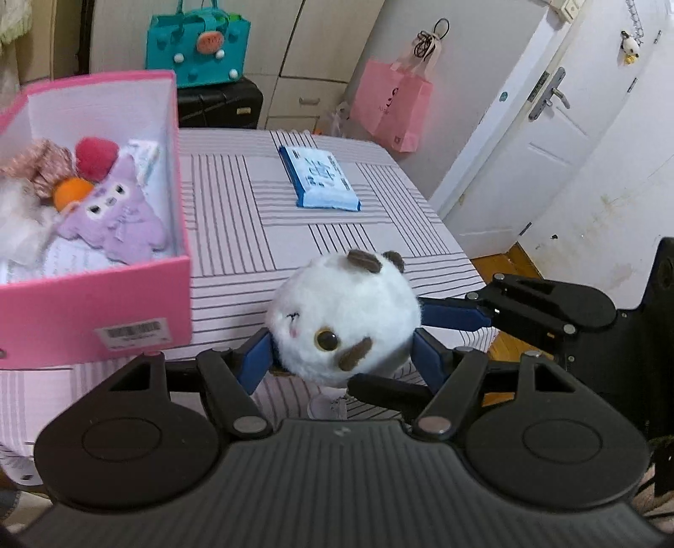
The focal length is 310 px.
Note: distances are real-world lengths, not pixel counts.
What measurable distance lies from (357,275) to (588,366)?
0.126 m

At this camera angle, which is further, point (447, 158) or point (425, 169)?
point (425, 169)

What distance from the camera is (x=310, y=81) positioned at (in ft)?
3.774

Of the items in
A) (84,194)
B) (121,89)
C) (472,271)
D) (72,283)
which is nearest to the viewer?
(72,283)

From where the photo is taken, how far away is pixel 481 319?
0.168 metres

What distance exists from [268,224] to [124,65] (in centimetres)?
88.6

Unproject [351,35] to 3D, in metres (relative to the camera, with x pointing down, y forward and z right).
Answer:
(-0.914, 1.043, 0.047)

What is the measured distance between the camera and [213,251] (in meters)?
0.291

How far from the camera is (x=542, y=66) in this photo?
682 mm

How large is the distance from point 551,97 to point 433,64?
41.8 centimetres

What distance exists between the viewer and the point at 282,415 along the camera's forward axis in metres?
0.216

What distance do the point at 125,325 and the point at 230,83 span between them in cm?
91.2

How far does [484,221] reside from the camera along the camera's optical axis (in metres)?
1.296

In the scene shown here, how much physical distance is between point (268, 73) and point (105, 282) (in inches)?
45.66

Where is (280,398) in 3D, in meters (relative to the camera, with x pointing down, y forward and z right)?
(0.107, 0.224, -0.046)

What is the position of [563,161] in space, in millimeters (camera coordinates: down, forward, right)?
(-468, 1162, 1059)

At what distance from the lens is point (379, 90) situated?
102.1cm

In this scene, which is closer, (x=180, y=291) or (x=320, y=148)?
(x=180, y=291)

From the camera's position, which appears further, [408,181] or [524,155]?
[524,155]

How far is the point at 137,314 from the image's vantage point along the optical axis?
158 mm

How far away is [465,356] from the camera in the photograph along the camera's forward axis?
0.097 m

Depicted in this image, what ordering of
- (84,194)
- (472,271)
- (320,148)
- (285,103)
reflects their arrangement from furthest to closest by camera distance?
(285,103)
(320,148)
(472,271)
(84,194)

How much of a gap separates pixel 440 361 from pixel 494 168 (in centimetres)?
107.5
